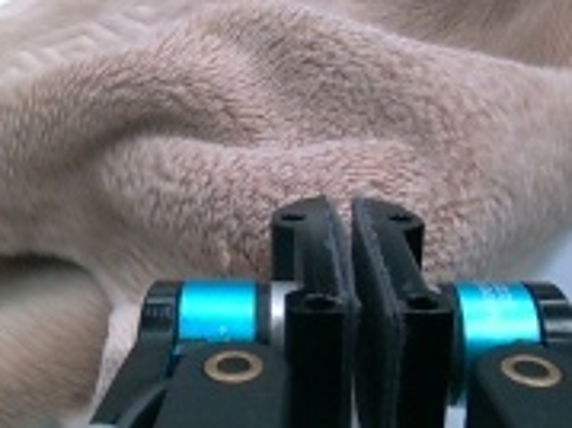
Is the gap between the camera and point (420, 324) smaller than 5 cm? No.
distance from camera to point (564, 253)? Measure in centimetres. 28.1 cm.
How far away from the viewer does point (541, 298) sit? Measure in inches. 3.4 in.
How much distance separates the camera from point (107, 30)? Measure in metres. 0.371 m.
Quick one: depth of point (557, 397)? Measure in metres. 0.069 m.
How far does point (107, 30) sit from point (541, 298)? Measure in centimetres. 33.0 cm.
